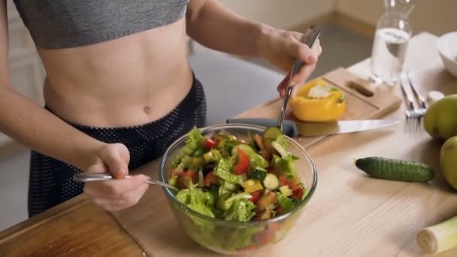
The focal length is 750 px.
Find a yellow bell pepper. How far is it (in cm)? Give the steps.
Location: (318, 102)
Edge pixels: (289, 104), (345, 101)
Apparent size = √((345 − 289)² + (104 − 101)²) = 56 px
Physical size ≈ 10.2 cm
Depth = focal length × physical size / apparent size = 750 × 10.2 / 56 = 136.6 cm
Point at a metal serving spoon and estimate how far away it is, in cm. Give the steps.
Location: (110, 177)
Edge pixels: (74, 175), (178, 189)
Apparent size = √((178 − 74)² + (189 − 175)²) = 105 px
Physical size ≈ 14.3 cm
Depth = focal length × physical size / apparent size = 750 × 14.3 / 105 = 102.1 cm
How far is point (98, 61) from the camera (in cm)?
128.2
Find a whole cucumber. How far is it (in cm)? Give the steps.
Location: (395, 169)
Edge pixels: (355, 164), (434, 174)
Apparent size = √((434 − 355)² + (174 − 164)²) = 80 px
Physical size ≈ 13.1 cm
Depth = focal length × physical size / apparent size = 750 × 13.1 / 80 = 122.8 cm
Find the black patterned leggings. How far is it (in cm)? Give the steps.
Location: (133, 137)
Edge pixels: (29, 193), (205, 104)
Apparent size = √((205 − 29)² + (193 − 104)²) = 197 px
Physical size ≈ 35.9 cm
Depth = focal length × physical size / apparent size = 750 × 35.9 / 197 = 136.7 cm
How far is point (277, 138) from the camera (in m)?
1.165
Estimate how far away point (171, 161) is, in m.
1.181
